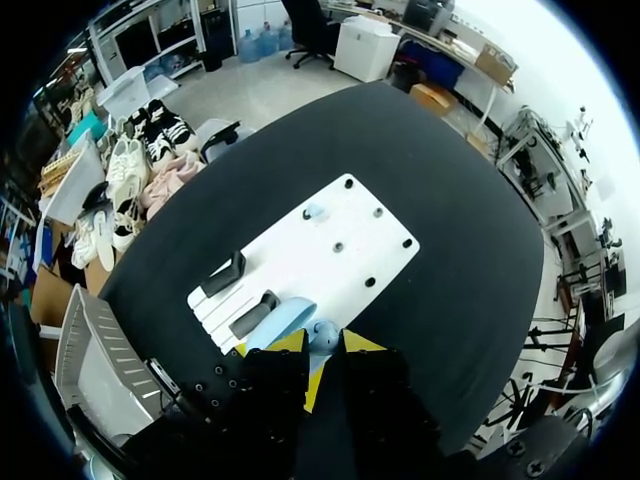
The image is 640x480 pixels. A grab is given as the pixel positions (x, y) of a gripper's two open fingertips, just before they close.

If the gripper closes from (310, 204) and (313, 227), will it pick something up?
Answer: Yes

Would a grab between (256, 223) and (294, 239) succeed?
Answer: No

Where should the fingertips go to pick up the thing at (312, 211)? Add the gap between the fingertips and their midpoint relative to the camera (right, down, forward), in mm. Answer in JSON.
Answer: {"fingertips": [[304, 235], [317, 197]], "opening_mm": 60, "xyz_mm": [-18, -47, 277]}

